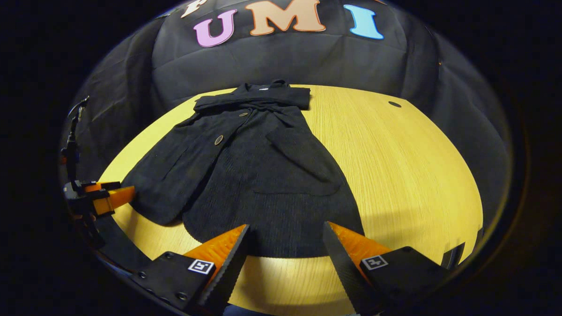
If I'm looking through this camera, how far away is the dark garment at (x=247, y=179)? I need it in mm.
The dark garment at (x=247, y=179) sits about 204 mm away.
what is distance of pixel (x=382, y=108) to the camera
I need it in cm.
40.0 cm, roughly.
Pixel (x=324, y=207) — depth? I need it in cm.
16.5 cm.
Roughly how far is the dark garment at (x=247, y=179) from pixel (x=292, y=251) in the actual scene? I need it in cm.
Looks like 12.0 cm.
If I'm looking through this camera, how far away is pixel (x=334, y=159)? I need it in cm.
Approximately 22.1 cm.
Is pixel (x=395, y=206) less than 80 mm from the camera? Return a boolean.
false
